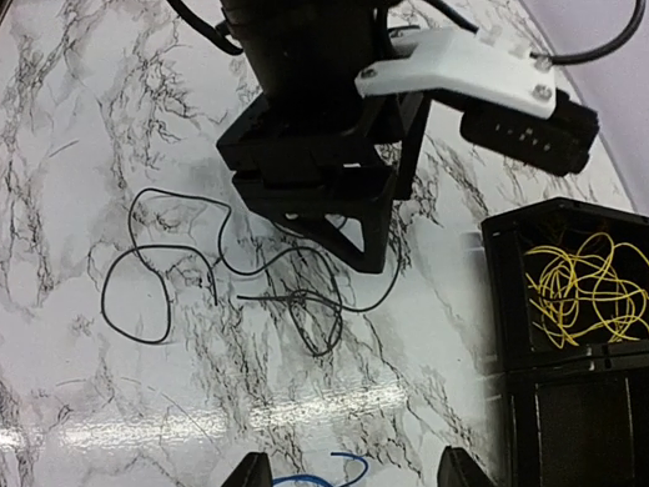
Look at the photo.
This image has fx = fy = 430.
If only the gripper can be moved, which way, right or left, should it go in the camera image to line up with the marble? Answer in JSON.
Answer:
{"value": "left"}
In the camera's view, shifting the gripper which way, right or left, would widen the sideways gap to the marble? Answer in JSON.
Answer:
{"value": "right"}
